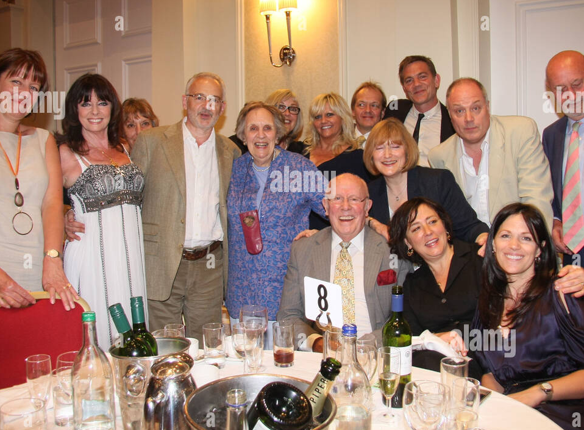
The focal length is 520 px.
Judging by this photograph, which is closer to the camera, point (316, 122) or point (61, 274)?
point (61, 274)

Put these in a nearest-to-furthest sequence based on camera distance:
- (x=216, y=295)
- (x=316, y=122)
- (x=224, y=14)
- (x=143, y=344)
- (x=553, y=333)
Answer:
(x=143, y=344) < (x=553, y=333) < (x=216, y=295) < (x=316, y=122) < (x=224, y=14)

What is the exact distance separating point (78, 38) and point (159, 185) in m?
4.36

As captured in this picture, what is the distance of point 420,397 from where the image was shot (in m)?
1.23

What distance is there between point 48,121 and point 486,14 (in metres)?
5.20

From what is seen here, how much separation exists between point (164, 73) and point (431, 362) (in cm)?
408

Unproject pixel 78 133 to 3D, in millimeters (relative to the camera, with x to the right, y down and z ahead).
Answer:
(-1114, -428, 2733)

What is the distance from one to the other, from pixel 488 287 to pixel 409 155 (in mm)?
1000

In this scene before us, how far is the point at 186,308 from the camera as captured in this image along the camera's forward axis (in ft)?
9.93

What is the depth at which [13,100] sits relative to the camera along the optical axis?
7.90ft

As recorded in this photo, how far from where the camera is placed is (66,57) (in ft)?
21.2

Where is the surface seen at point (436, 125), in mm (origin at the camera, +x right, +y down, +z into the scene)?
(1010, -627, 3598)

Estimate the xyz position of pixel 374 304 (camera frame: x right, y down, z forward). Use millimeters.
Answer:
(388, 417, 2421)

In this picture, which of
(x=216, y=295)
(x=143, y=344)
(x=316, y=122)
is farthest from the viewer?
(x=316, y=122)

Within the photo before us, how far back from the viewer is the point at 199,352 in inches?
75.0

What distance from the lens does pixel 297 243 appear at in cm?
265

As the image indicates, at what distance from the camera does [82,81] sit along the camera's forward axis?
2.71 meters

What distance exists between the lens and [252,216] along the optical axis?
115 inches

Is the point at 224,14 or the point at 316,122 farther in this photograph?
the point at 224,14

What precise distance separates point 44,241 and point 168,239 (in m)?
0.63

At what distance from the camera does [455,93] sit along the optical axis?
2.84 meters

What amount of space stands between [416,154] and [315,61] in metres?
1.99
